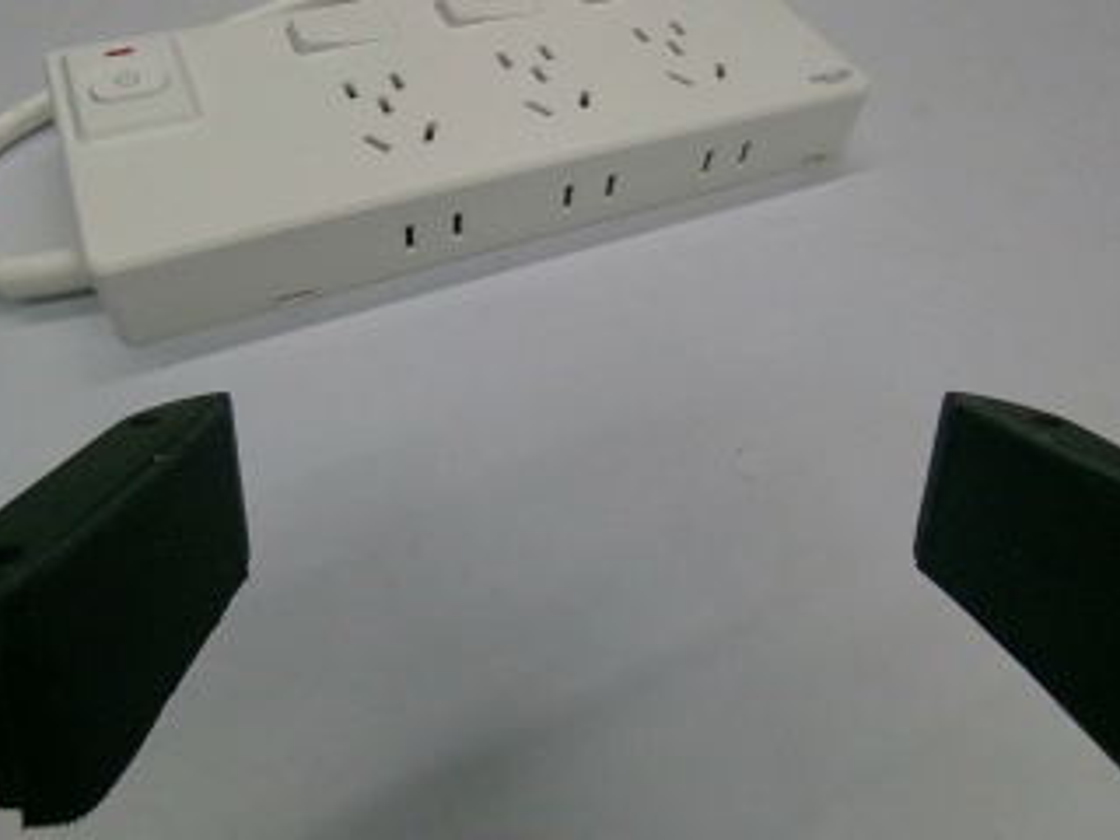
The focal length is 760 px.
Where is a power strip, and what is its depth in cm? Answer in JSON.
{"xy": [313, 148], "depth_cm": 18.4}
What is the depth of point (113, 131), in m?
0.181
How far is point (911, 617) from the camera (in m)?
0.154
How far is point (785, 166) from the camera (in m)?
0.226
